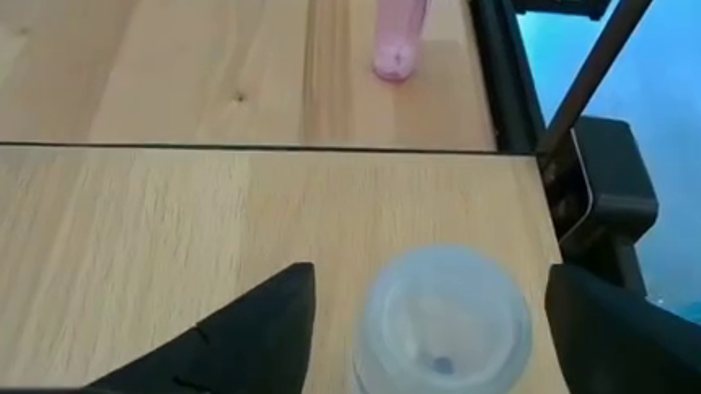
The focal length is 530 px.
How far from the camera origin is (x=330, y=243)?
17.1 centimetres

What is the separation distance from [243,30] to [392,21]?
0.090m

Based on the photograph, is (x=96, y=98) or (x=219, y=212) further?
(x=96, y=98)

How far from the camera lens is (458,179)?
0.188 m

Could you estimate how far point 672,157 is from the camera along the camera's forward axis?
4.244 ft

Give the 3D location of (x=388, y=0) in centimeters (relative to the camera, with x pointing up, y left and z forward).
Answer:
(9.0, -1.8, 24.3)

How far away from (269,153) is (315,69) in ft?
0.351

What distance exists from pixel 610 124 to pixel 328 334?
128mm

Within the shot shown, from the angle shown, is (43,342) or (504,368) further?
(43,342)

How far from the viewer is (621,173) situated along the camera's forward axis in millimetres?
179

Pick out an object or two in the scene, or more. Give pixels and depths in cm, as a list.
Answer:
- pink bottle (403,17): 24.7 cm
- light-wood shelf (101,280): 16.0 cm

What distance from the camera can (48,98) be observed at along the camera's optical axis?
0.850 feet

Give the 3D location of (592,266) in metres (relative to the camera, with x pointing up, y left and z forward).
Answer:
(-0.025, -0.087, 0.183)

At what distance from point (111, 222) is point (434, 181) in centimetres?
10.7

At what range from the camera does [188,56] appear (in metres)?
0.281

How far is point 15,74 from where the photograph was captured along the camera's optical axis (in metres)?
0.267

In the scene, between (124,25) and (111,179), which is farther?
(124,25)

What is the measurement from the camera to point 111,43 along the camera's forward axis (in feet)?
0.928
